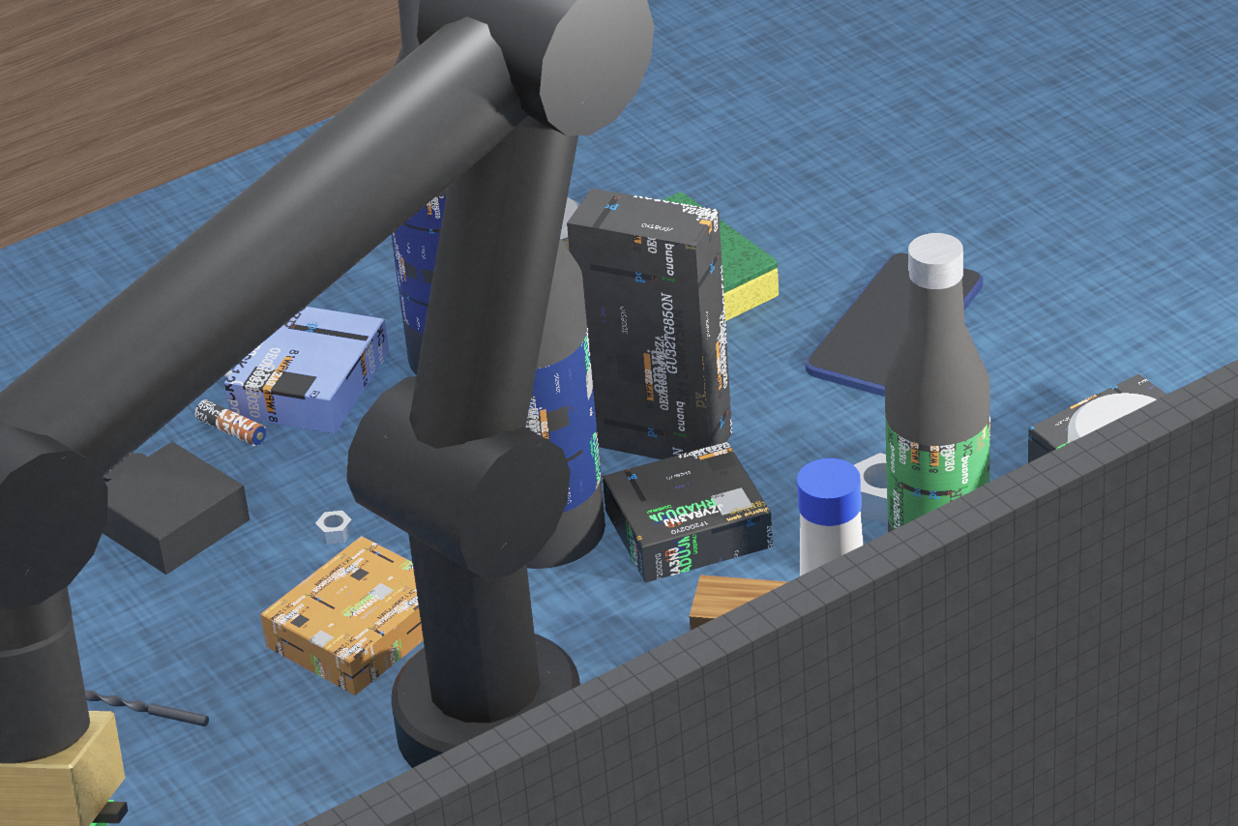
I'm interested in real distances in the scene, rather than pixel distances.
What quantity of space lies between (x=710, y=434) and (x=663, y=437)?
0.031m

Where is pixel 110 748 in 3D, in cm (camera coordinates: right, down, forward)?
(-25.3, 16.7, 162.2)

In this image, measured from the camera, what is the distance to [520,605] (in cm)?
178.3

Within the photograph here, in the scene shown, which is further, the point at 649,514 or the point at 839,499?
the point at 649,514

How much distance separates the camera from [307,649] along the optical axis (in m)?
1.901

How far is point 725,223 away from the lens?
2.195 metres

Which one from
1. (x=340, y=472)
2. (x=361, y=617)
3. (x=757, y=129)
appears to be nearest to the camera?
(x=361, y=617)

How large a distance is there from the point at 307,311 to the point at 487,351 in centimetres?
48.4

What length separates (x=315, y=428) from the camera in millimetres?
2093

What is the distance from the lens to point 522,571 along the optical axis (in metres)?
1.778

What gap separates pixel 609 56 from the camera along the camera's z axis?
1.631 m

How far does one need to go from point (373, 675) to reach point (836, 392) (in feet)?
1.240

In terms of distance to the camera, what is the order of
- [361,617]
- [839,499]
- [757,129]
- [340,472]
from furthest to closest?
[757,129] → [340,472] → [361,617] → [839,499]

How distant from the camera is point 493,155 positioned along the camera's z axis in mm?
1646

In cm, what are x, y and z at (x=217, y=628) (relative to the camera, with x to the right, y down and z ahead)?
(-24.0, 12.9, 194.9)

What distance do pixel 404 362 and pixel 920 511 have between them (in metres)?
0.417

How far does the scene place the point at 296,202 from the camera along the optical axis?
1.583 m

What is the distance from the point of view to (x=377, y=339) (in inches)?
83.94

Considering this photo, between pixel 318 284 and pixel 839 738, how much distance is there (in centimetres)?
42.0

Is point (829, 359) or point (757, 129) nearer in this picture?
point (829, 359)

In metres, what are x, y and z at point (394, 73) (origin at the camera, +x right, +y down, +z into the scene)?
(-0.112, -0.169, 1.619)

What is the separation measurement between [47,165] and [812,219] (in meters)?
1.937
